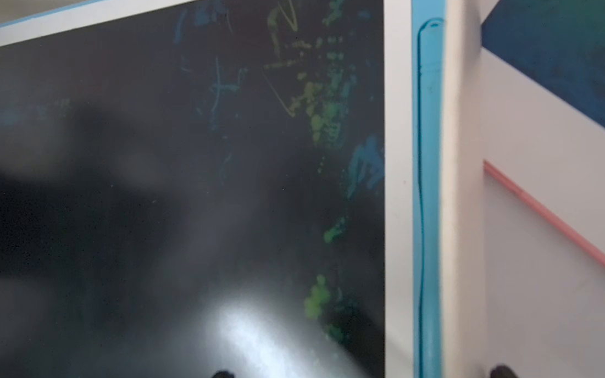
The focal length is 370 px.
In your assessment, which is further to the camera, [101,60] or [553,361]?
[101,60]

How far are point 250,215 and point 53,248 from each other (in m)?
0.113

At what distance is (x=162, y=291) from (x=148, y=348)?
0.98 inches

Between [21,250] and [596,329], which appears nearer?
[596,329]

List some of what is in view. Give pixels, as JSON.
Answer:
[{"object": "cream plastic storage box", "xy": [463, 160]}]

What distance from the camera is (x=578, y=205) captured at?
0.098 m

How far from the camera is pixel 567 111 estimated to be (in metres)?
0.101

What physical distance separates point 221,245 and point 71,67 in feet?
0.378

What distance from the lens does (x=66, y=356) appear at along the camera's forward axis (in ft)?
0.623

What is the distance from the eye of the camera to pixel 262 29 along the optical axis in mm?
144

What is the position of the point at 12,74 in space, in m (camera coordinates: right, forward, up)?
(-0.148, 0.215, 0.055)

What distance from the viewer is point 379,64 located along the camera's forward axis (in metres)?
0.121

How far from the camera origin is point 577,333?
0.098m

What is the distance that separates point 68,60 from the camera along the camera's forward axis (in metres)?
0.194

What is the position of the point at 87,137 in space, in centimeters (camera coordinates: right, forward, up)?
(-9.7, 18.6, 2.2)

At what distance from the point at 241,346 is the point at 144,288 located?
0.050 metres

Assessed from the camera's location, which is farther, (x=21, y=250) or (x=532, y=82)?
(x=21, y=250)

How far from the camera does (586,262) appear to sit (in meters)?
0.098
